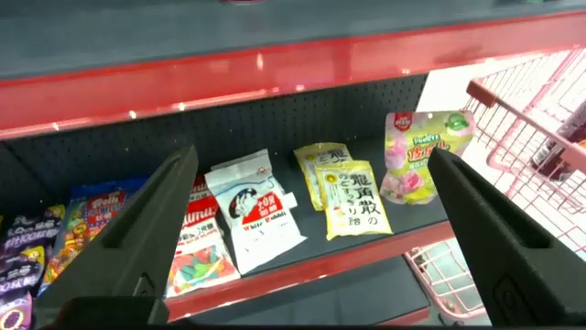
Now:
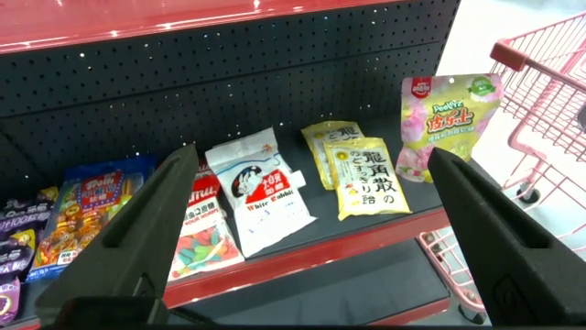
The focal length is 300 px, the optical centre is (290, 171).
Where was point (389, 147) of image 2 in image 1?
[375, 170]
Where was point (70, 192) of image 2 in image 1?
[76, 211]
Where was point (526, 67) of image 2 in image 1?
[496, 104]
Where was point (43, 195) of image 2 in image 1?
[50, 212]
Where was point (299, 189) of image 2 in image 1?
[291, 210]
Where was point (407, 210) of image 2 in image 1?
[389, 231]
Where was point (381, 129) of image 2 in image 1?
[368, 152]
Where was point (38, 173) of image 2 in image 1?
[46, 193]
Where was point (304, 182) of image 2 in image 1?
[296, 203]
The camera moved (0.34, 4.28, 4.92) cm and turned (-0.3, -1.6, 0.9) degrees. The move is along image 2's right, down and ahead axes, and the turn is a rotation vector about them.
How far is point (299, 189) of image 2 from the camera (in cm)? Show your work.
In image 1: (291, 210)
Lens distortion: small
With the camera's turn undone = (291, 210) rotated by (0.3, 1.6, -0.9) degrees = (300, 208)
Disparity in y = 208 - 189 = 19 px
Pixels from centre = 208 - 171 = 37 px
Depth = (focal length × move down - pixels from centre × move ahead) / disparity = (300 × 4.28 - 37 × 4.92) / 19 = (1284 - 182.04) / 19 = 1101.96 / 19 = 58.0 cm
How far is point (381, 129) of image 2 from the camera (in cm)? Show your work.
In image 1: (368, 152)
Lens distortion: small
With the camera's turn undone = (368, 152) rotated by (0.3, 1.6, -0.9) degrees = (377, 149)
Disparity in y = 149 - 129 = 20 px
Pixels from centre = 149 - 171 = -22 px
Depth = (focal length × move down - pixels from centre × move ahead) / disparity = (300 × 4.28 - (-22) × 4.92) / 20 = (1284 - (-108.24)) / 20 = 1392.24 / 20 = 69.6 cm
